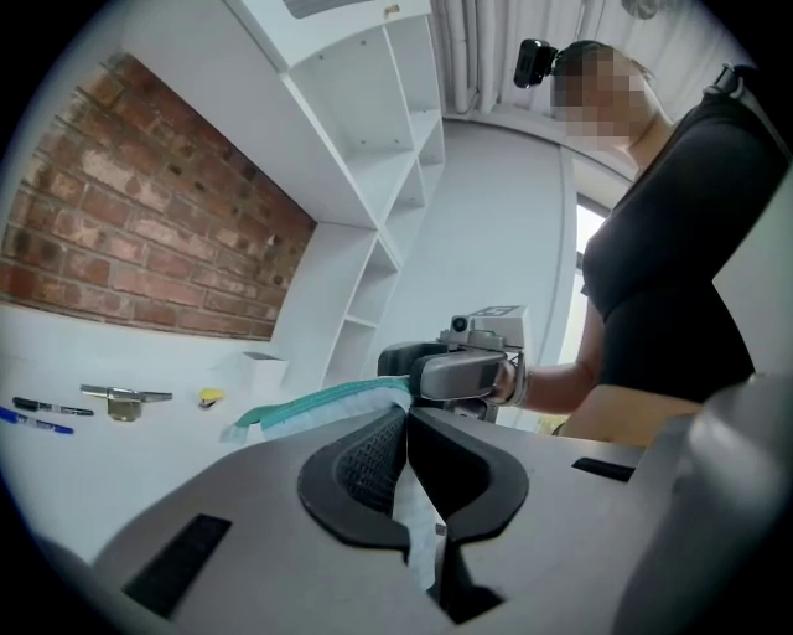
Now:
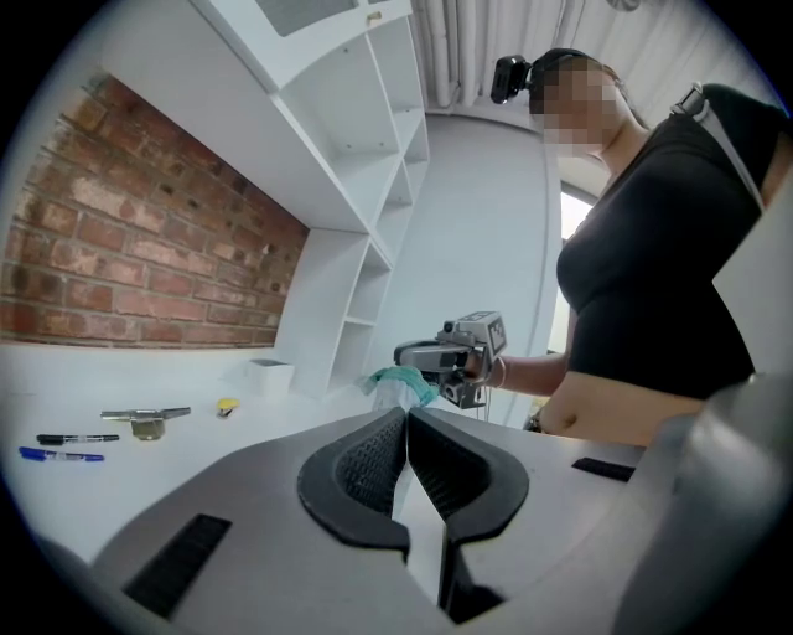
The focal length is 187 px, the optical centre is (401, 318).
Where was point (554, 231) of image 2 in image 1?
[569, 241]
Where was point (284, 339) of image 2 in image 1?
[280, 333]
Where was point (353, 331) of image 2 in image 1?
[354, 332]
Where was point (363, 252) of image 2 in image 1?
[370, 249]
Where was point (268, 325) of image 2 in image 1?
[266, 318]
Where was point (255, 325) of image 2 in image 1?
[254, 317]
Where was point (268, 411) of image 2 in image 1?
[254, 406]
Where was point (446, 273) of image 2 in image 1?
[455, 279]
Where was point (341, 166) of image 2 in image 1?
[354, 162]
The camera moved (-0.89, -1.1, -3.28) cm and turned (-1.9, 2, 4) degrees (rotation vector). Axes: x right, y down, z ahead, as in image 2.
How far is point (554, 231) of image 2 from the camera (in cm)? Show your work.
Match in image 1: (569, 241)
Lens distortion: too large to triangulate
Depth by eye ≈ 84.0 cm
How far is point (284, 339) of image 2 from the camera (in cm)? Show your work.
Match in image 1: (280, 333)
Lens distortion: too large to triangulate
Depth by eye ≈ 53.9 cm
